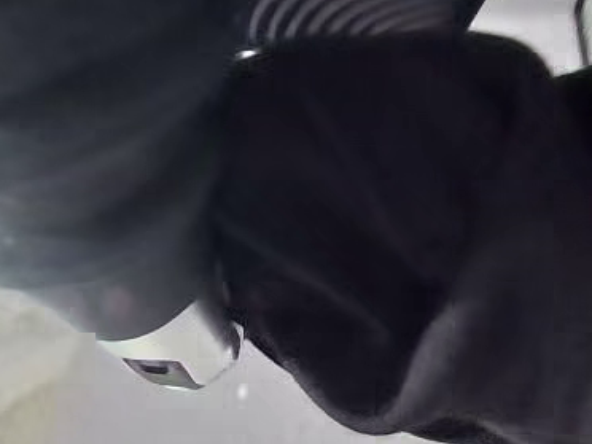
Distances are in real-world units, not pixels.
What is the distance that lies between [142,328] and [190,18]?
0.135 feet

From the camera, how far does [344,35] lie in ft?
0.241

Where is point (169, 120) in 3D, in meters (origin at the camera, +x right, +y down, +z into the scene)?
(-0.014, -0.011, 0.052)

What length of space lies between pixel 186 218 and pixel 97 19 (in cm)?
2.5

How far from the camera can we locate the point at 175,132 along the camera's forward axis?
0.054 metres

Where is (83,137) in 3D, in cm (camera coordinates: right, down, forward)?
(-2.0, -0.8, 4.6)

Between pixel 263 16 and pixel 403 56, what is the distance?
89 millimetres

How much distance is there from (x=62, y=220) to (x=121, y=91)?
1.5 centimetres

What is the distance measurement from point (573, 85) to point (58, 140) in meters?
0.067

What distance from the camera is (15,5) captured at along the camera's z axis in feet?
0.126

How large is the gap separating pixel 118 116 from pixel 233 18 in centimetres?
1.7

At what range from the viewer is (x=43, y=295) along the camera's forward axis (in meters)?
0.056

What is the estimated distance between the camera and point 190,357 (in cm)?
7.6

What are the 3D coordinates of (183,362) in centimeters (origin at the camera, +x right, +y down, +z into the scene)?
(-1.8, 2.3, 7.7)

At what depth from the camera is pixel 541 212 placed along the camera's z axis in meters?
0.067

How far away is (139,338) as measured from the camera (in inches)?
2.69

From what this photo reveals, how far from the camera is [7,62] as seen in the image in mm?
40

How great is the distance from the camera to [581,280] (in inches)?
2.58
